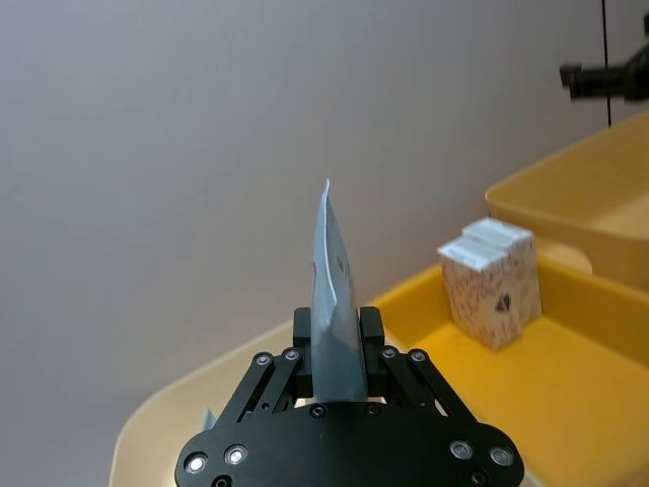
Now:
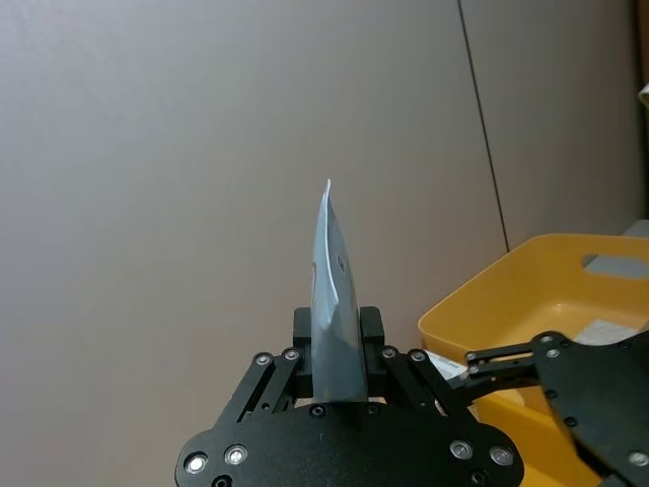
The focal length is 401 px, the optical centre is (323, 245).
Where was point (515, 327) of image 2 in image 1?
[605, 213]
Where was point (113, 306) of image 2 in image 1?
[173, 140]
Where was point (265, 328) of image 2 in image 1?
[319, 178]
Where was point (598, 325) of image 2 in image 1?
out of view
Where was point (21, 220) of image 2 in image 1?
[87, 46]
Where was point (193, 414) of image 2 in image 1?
[249, 253]
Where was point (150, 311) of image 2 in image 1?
[208, 149]
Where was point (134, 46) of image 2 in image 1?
out of view
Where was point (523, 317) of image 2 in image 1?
[617, 203]
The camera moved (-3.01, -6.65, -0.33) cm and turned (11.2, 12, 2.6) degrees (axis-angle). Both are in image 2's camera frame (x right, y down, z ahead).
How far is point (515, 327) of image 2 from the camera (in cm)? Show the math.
Match in image 1: (605, 213)
Lens distortion: small
Without the rotation = (605, 213) rotated by (-11.2, -12, -2.6) degrees = (494, 281)
Shift in y = 281 - 327 = -46 px
Pixels from centre = 281 - 245 = 36 px
Depth = (focal length · move down - pixels from centre · move ahead) / shift = (401 · (-6.65) - 36 · (-0.33)) / (-46) = (-2666.65 - (-11.88)) / (-46) = -2654.77 / (-46) = 57.7 cm
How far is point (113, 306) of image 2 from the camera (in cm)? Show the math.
Match in image 1: (173, 140)
Lens distortion: small
Without the rotation = (173, 140) rotated by (-11.2, -12, -2.6) degrees = (71, 223)
Shift in y = 223 - 306 = -83 px
Pixels from centre = 223 - 245 = -22 px
Depth = (focal length · move down - pixels from centre · move ahead) / shift = (401 · (-6.65) - (-22) · (-0.33)) / (-83) = (-2666.65 - 7.26) / (-83) = -2673.91 / (-83) = 32.2 cm
